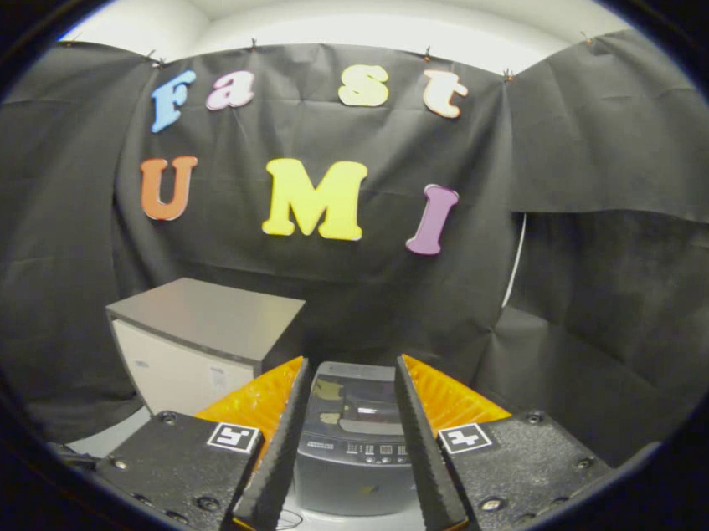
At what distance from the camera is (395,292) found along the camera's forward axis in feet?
3.313

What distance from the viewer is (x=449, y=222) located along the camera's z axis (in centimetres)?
94.2

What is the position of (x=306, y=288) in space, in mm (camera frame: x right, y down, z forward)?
(-177, 101, 992)

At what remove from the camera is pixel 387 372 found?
68.5 centimetres

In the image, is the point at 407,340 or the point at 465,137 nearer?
the point at 465,137

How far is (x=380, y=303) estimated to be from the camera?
102.0 cm

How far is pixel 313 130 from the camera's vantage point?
0.827m

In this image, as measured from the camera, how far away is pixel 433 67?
2.513ft

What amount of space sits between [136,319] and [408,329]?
949mm

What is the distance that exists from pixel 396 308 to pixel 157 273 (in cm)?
104.4

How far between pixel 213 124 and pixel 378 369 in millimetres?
1151

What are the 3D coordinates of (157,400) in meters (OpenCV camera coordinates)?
(-0.434, 0.350, 0.392)

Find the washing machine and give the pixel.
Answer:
(352, 440)

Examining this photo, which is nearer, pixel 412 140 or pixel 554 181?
pixel 554 181

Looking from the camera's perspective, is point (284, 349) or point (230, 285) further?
point (230, 285)

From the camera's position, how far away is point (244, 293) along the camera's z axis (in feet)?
2.150

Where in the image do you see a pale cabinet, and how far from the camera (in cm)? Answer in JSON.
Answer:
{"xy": [192, 352], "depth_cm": 35.9}

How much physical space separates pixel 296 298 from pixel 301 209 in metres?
0.379

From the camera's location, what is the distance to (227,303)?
55.5 centimetres
